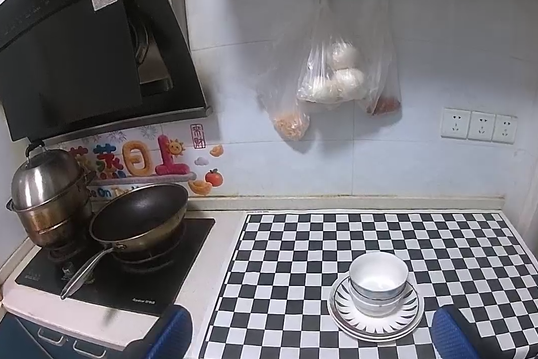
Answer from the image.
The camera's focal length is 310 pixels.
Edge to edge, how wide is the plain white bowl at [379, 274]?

roughly 11.2 centimetres

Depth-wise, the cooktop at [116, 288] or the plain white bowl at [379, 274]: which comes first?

the plain white bowl

